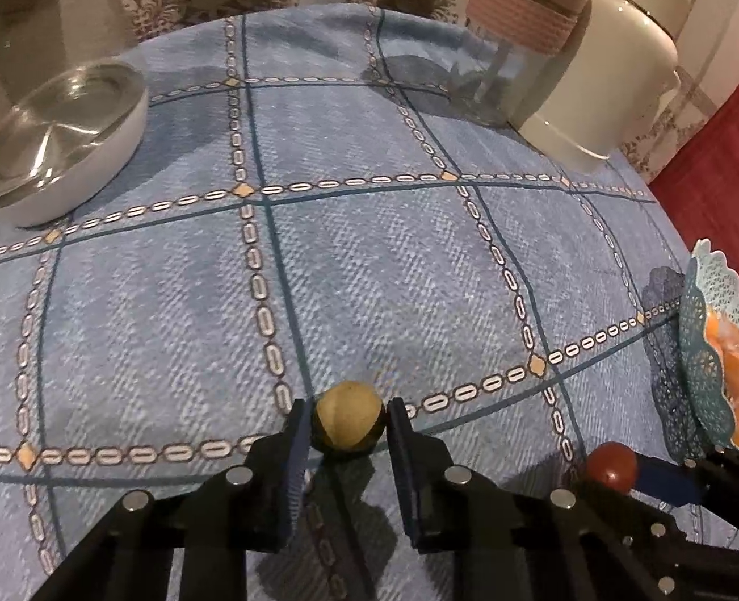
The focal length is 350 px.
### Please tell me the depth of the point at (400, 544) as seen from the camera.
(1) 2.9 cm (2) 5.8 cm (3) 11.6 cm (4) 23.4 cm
(3) 11.6 cm

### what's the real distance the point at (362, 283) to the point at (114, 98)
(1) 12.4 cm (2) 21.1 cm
(2) 21.1 cm

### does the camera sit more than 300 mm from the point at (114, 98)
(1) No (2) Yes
(1) No

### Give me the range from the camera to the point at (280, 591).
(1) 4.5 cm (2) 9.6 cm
(2) 9.6 cm

